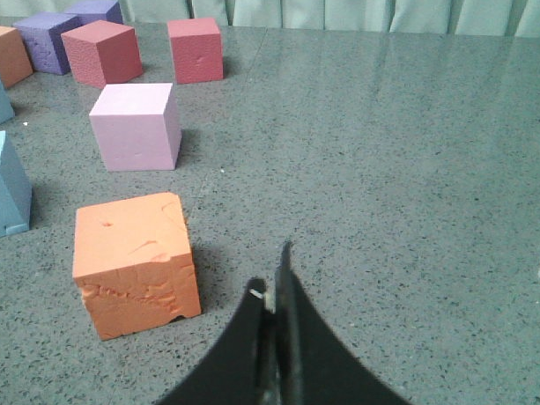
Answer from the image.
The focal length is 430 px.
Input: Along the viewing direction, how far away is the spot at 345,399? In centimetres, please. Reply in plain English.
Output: Along the camera's viewing axis, the spot at 345,399 is 6.5 cm out.
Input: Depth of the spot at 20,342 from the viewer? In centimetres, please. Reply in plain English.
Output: Along the camera's viewing axis, the spot at 20,342 is 26.9 cm out.
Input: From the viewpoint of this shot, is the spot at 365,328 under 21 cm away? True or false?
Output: False
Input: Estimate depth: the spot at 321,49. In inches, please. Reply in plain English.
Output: From the lens, the spot at 321,49 is about 25.1 in away.
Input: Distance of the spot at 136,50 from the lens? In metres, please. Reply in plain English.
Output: Along the camera's viewing axis, the spot at 136,50 is 0.546 m out.
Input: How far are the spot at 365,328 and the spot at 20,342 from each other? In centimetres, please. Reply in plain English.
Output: The real-world distance between the spot at 365,328 and the spot at 20,342 is approximately 21.3 cm.
